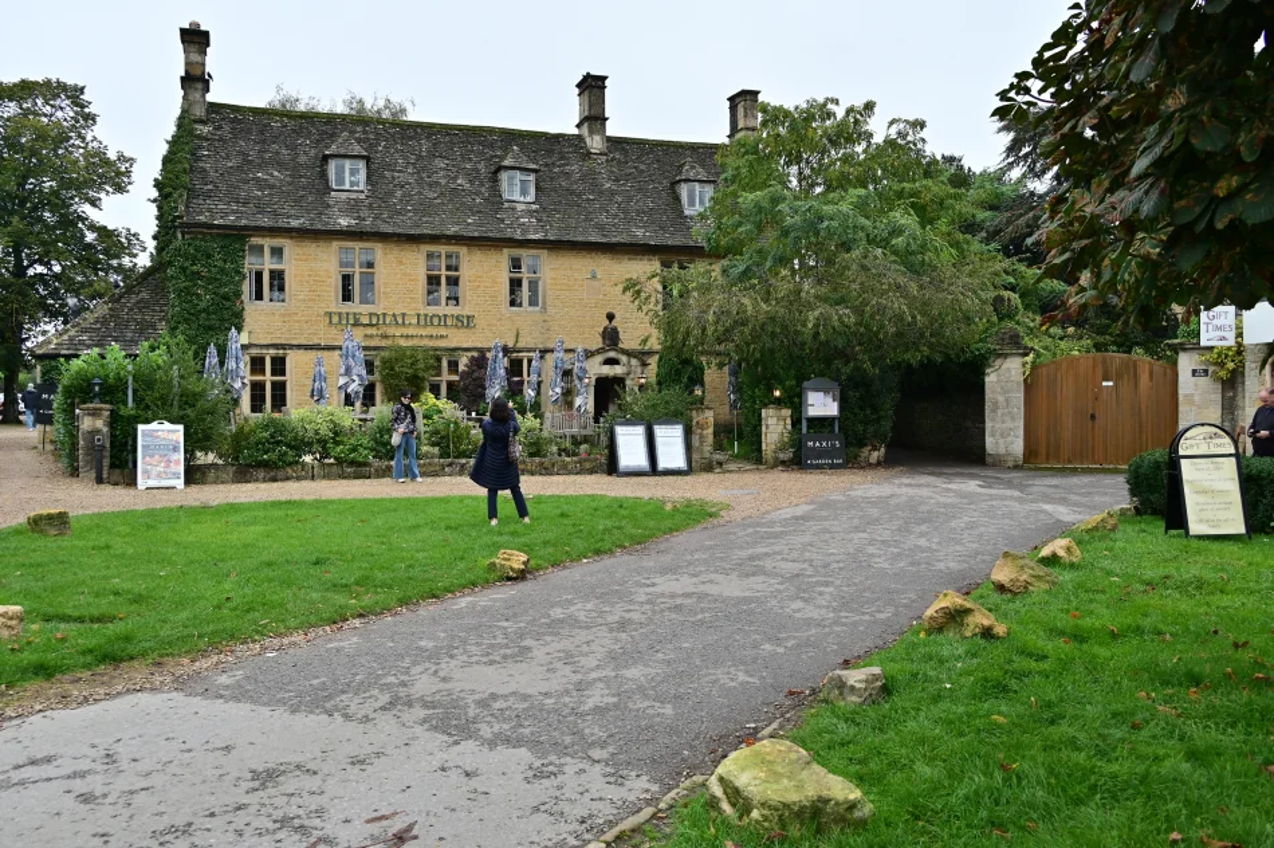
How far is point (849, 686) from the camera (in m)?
5.332
